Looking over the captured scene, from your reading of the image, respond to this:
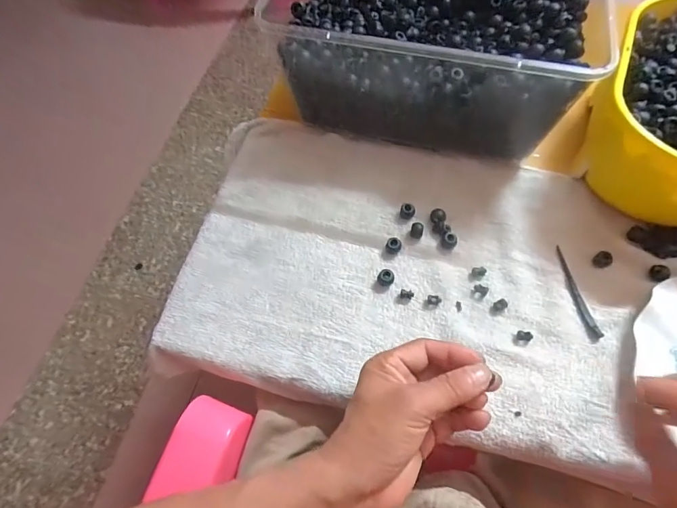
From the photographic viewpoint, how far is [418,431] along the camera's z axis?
10.49 inches

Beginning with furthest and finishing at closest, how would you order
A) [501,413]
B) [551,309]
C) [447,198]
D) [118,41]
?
[118,41], [447,198], [551,309], [501,413]

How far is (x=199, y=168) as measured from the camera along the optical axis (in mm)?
1137

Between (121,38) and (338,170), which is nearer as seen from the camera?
(338,170)

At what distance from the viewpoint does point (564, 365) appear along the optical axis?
35.6 centimetres

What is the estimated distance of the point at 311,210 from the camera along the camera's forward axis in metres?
0.437

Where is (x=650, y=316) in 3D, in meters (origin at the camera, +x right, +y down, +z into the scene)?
(0.264, 0.053, 0.355)

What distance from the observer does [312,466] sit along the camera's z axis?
26.0 cm

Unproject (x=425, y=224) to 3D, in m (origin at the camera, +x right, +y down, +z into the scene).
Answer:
(0.088, -0.030, 0.425)

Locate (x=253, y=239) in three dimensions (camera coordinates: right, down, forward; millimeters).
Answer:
(-86, -15, 426)

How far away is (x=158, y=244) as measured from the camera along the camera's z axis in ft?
3.350

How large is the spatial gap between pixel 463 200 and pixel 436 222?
4.0 centimetres

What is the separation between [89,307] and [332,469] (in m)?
0.870

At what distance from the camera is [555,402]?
1.124ft

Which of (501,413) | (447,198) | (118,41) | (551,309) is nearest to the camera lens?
(501,413)

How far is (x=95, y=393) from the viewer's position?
84.3cm

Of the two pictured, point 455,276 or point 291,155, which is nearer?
point 455,276

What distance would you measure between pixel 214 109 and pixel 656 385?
1.232 meters

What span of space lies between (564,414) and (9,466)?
948 mm

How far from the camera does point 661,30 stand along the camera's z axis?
1.361ft

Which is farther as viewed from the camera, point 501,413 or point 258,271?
point 258,271

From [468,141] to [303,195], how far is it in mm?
181

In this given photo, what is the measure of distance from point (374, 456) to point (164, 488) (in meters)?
0.200
